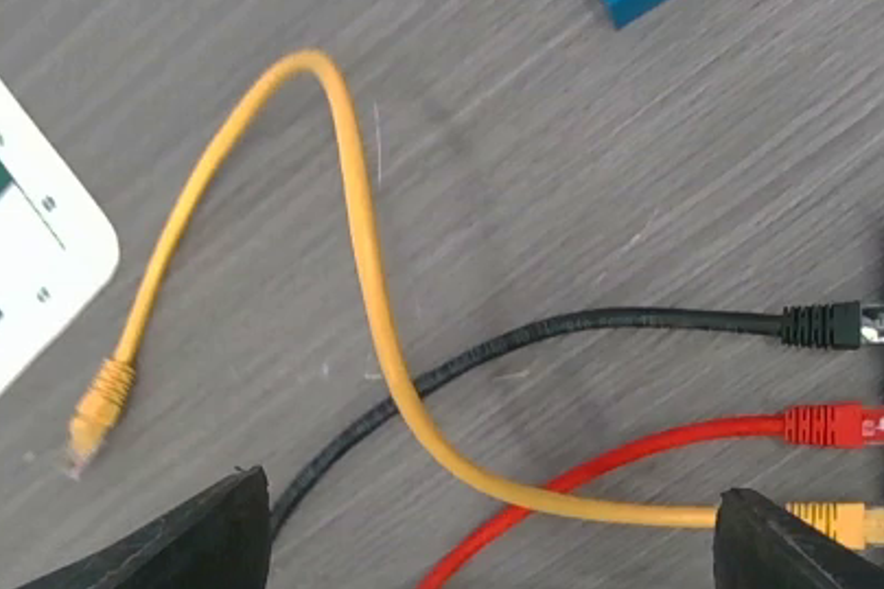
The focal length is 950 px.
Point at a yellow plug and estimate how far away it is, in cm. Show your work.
Location: (97, 408)
Edges: (70, 457), (129, 362)
Span in pixels = sqrt((129 - 70)^2 + (457 - 362)^2) = 112 px
Real span ≈ 4.0 cm
Depth = focal length * real span / span in pixels = 950 * 4.0 / 112 = 33.9 cm
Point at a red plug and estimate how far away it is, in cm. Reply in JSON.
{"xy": [819, 423], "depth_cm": 27.4}
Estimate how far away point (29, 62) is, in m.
0.369
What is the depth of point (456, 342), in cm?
31.9
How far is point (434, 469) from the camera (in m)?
0.319
